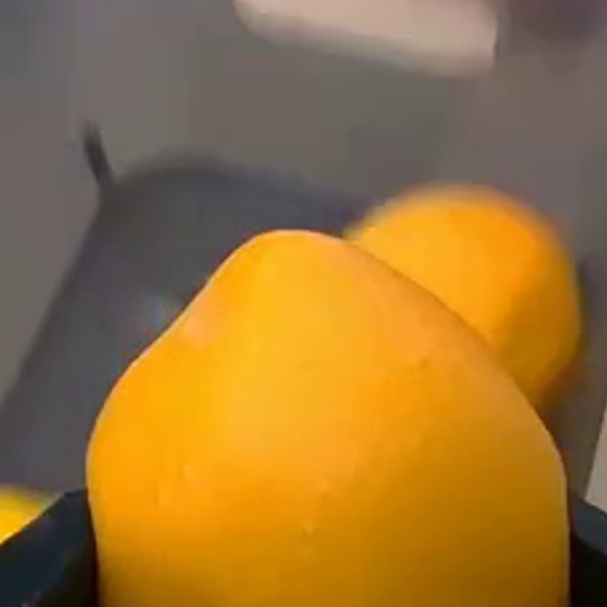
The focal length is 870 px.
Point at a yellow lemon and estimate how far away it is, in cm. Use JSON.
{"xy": [327, 493], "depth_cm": 7.2}
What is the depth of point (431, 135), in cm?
18.6
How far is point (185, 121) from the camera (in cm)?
21.8
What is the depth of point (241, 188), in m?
0.230
